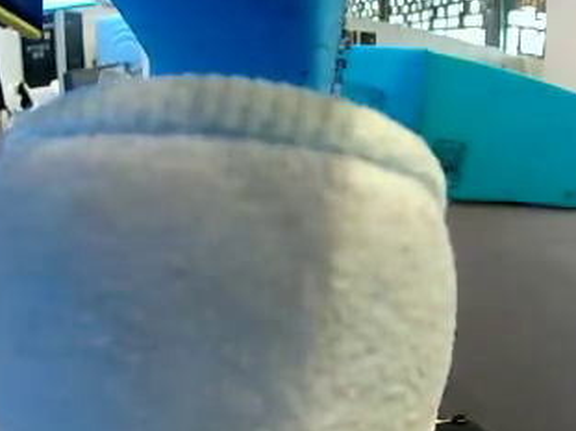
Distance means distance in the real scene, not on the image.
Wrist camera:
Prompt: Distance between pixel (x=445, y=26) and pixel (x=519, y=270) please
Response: 708.5 cm

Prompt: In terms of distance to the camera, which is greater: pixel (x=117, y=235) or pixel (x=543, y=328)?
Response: Pixel (x=543, y=328)

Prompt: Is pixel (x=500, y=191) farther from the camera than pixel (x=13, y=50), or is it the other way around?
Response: Pixel (x=13, y=50)

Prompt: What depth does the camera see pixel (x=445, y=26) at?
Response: 589.5 cm

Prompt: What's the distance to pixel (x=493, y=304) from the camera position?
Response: 21.5 cm

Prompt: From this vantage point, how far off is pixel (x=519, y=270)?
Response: 25.7 cm

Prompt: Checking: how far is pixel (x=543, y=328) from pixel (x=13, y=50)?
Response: 470.9 cm

